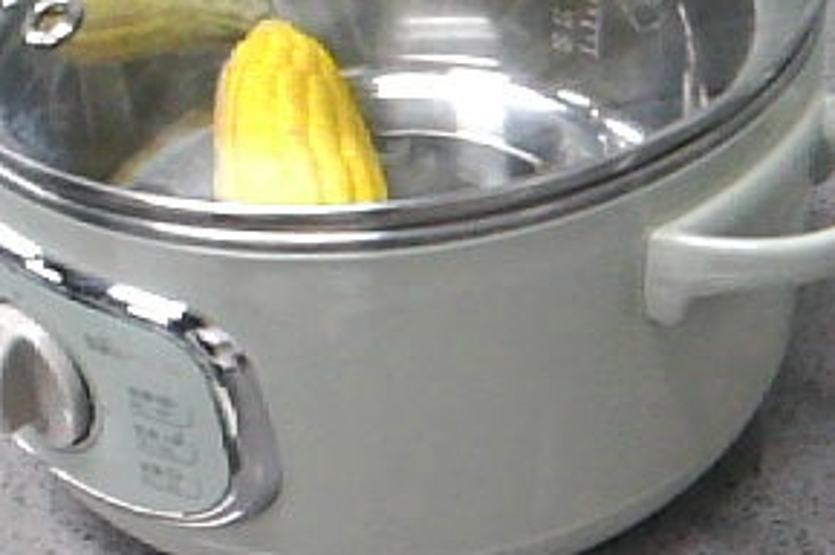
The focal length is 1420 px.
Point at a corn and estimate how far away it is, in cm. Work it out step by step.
Location: (290, 125)
Endpoints: (215, 111), (359, 111)
Size in the image = 359 − 215 = 144 px
Real size ≈ 4.4 cm
Depth = focal length × real size ÷ size in the image = 1420 × 4.4 ÷ 144 = 43.4 cm
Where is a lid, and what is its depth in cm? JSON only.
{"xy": [195, 27], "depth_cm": 46.3}
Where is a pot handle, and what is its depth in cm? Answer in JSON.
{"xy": [694, 264], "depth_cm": 31.3}
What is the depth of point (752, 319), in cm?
36.1
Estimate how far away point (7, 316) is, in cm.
34.4
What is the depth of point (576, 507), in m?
0.36
